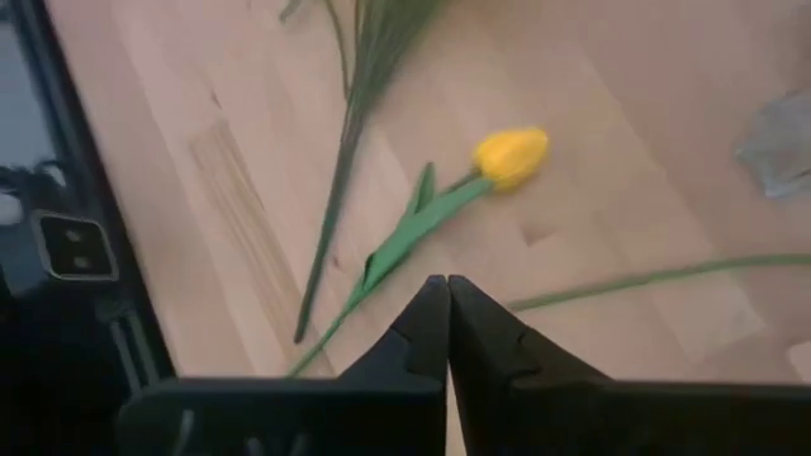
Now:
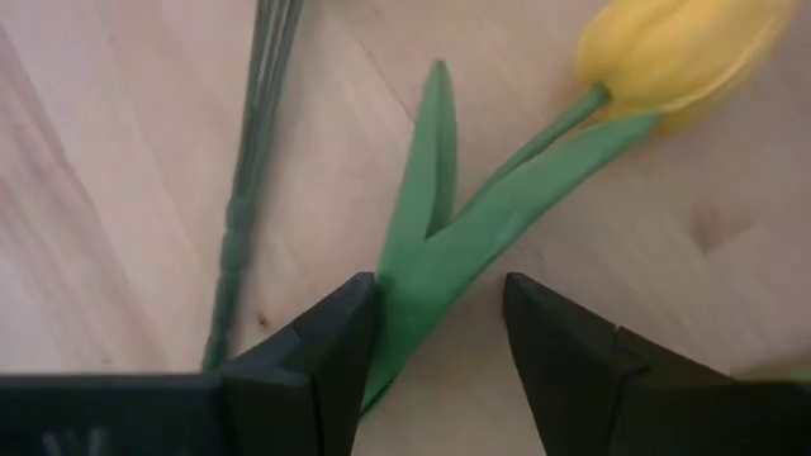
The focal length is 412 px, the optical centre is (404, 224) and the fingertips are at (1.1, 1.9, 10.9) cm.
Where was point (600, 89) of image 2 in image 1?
[477, 168]
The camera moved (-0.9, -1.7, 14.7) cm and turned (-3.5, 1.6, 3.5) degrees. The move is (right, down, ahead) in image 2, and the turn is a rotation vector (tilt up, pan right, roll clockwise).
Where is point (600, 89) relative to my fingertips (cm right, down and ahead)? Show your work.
Same point in image 1: (477, 168)
Lens distortion: small
Without the rotation = (477, 168) rotated by (3.5, -1.6, -3.5) degrees = (462, 138)
Parallax in x = 462 − 600 = -138 px
Pixels from centre = 462 − 404 = 58 px
Depth = (focal length × move right − pixels from centre × move ahead) ÷ parallax = (412 × (-0.9) − 58 × 14.7) ÷ (-138) = (-370.8 − 852.6) ÷ (-138) = -1223.4 ÷ (-138) = 8.9 cm
Right of the camera = (x − centre x) × depth ÷ focal length = (600 − 404) × 8.9 ÷ 412 = 4.2 cm
Down from the camera = (y − centre y) × depth ÷ focal length = (89 − 224) × 8.9 ÷ 412 = -2.9 cm
From the fingertips = (right, down, depth) − fingertips = (4.2, -2.9, 8.9) − (1.1, 1.9, 10.9) = (3.1, -4.8, -2.0) cm
Between the fingers? no
